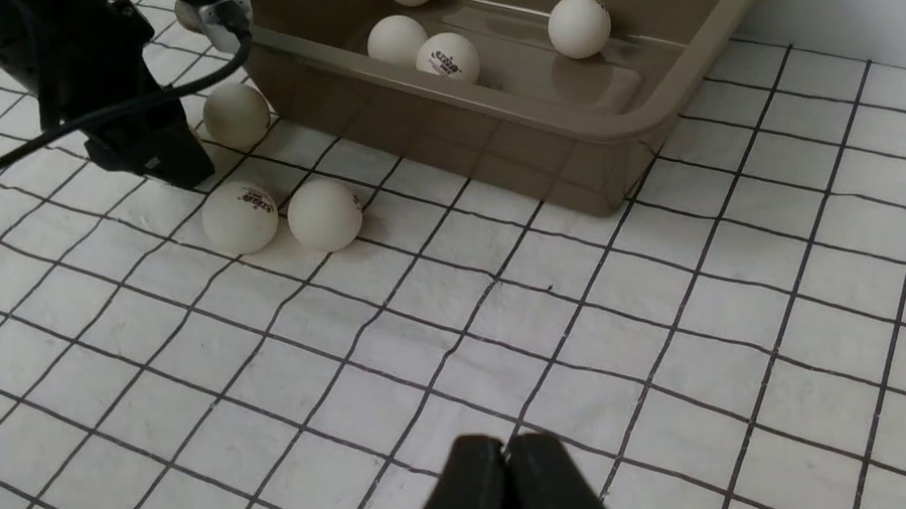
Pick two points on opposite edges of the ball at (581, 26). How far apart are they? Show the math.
Physical size ≈ 4.1 cm
Endpoints: (548, 26), (610, 26)
Apparent size = 610 - 548 = 62 px
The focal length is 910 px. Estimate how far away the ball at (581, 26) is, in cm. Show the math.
Distance from the camera = focal length · physical size / apparent size = 910 · 4.1 / 62 = 60.2 cm
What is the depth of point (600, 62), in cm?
60.9
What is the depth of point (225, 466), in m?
0.432
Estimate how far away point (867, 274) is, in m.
0.465
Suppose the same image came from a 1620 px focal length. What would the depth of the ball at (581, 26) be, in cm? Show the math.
Distance from the camera = focal length · physical size / apparent size = 1620 · 4.1 / 62 = 107.1 cm
